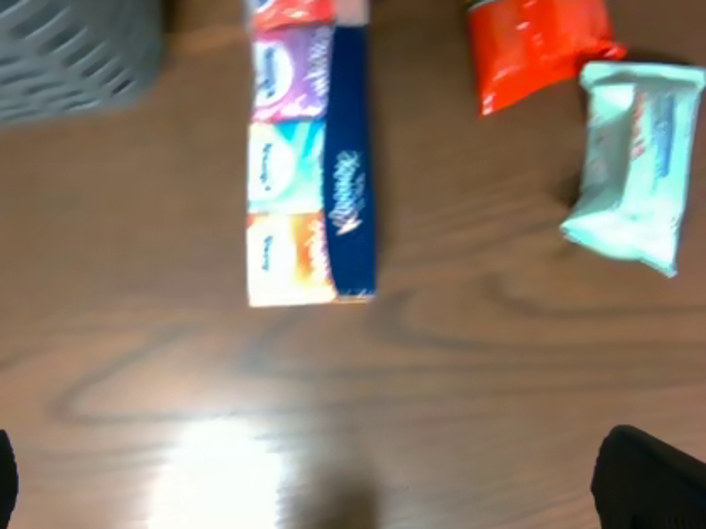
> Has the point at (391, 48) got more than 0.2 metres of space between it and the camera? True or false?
true
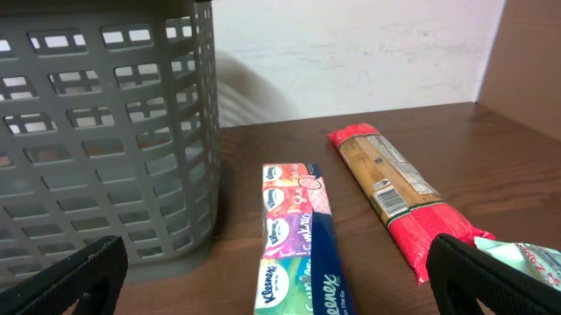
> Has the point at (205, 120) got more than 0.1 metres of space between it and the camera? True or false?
true
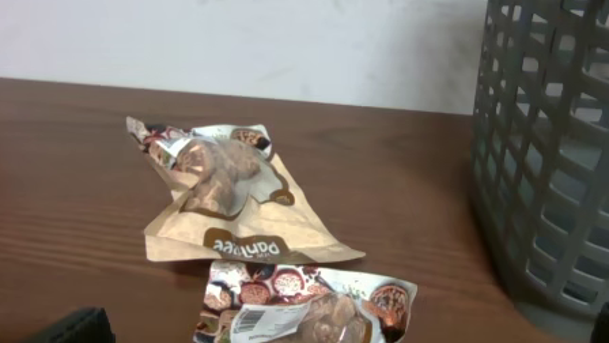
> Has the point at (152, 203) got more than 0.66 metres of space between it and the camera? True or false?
false
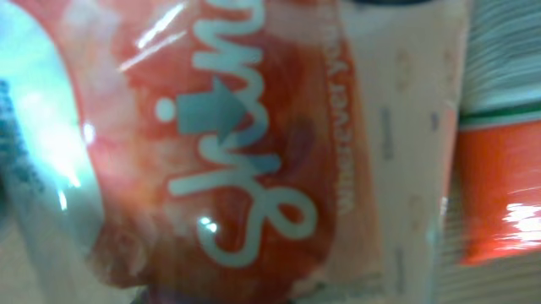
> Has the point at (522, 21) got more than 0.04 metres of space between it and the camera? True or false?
true
